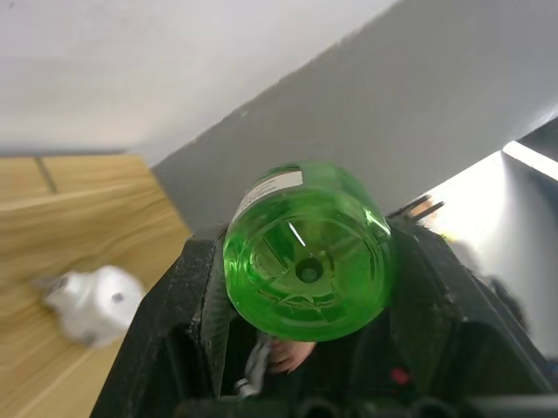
Which sits closer to the camera, the spot at <188, 17> or the spot at <270, 253>, in this frame?
The spot at <270, 253>
How far from the camera would you say the spot at <58, 54> is? (Unit: centimetres)
About 24.8 centimetres
Which lies at a shorter distance from the camera: the spot at <214, 80> or the spot at <193, 280>?
The spot at <193, 280>
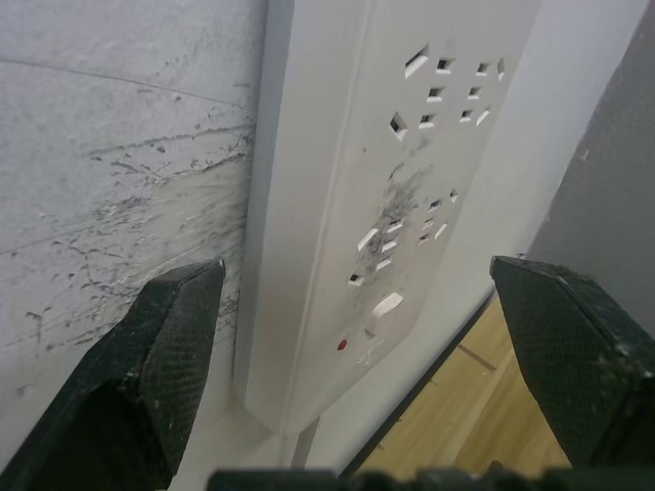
Which sits closer to the camera, the spot at <19, 355> or the spot at <220, 241>, in this frame?
The spot at <19, 355>
How far from the camera would you say the spot at <609, 79> is? (Unit: centimetres)
About 57.8 centimetres
Which lies at a shorter distance from the camera: the spot at <114, 37> or the spot at <206, 152>?
The spot at <114, 37>
